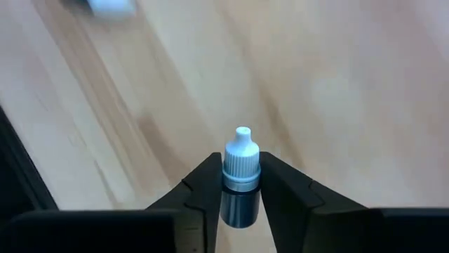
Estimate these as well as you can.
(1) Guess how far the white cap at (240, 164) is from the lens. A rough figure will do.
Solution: It's about 10 centimetres away.
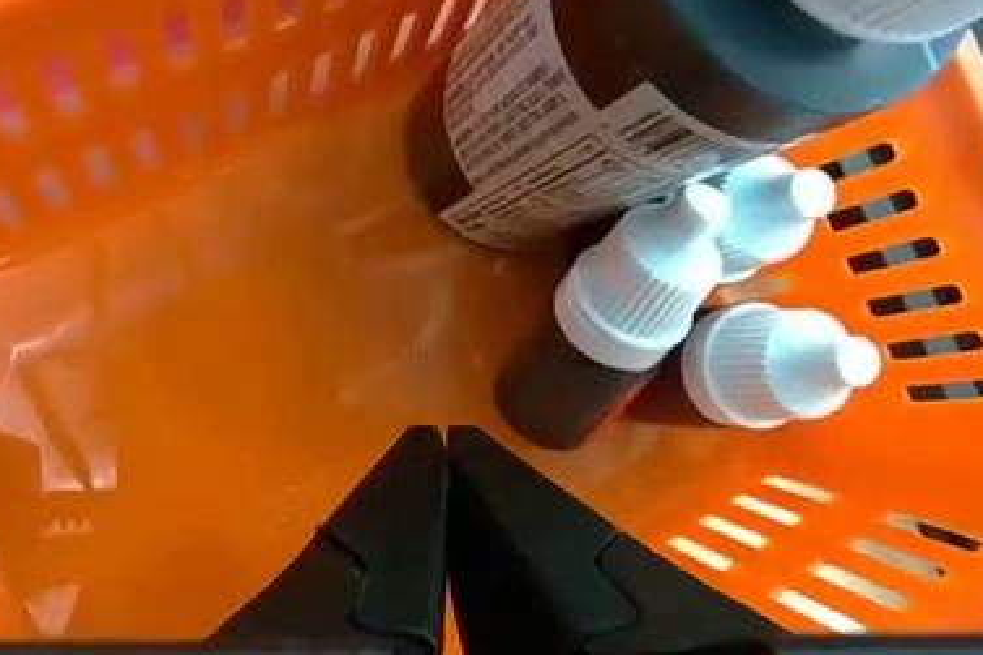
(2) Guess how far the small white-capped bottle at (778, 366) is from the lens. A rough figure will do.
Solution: It's about 11 centimetres away.
